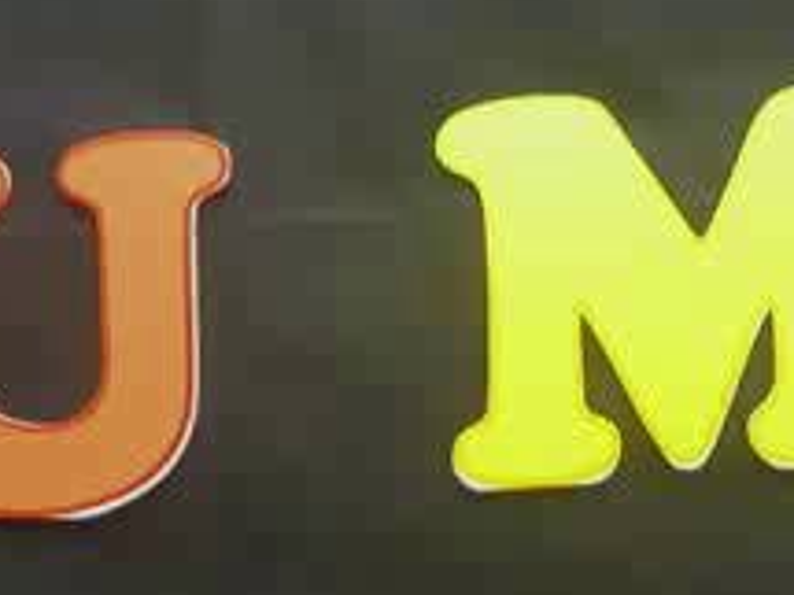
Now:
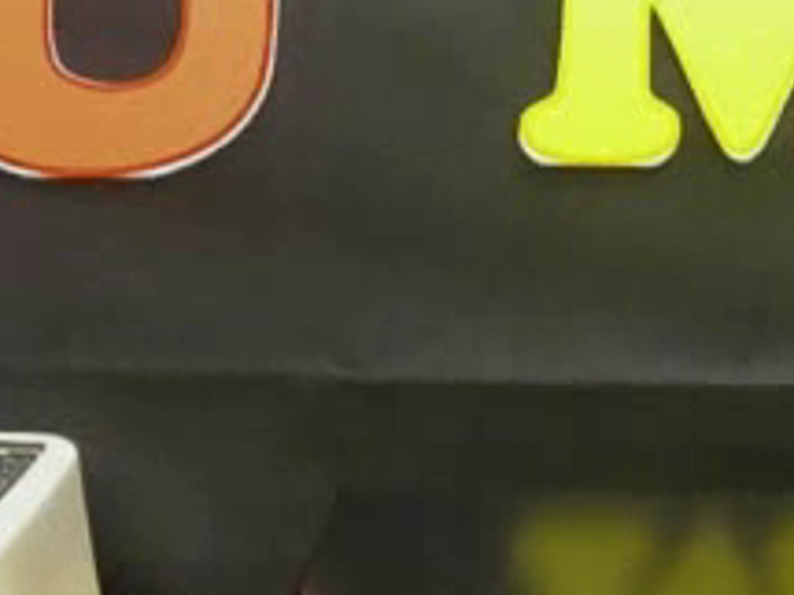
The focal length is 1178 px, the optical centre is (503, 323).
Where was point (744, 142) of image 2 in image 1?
[690, 449]
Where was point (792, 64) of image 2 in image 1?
[734, 361]
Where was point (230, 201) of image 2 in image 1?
[166, 537]
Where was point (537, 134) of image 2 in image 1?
[471, 460]
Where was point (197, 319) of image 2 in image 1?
out of view
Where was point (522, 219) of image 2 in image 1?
[465, 540]
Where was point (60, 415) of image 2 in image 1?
out of view
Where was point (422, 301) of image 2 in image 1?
out of view
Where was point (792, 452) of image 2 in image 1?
out of view
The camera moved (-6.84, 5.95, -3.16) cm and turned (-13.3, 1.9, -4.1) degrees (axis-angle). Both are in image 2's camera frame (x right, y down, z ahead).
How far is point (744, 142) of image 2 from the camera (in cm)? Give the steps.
Same point in image 1: (690, 449)
Lens distortion: too large to triangulate
Depth by eye ≈ 76.9 cm
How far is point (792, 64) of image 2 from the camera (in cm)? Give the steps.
Same point in image 1: (734, 361)
Lens distortion: too large to triangulate
Depth by eye ≈ 76.3 cm
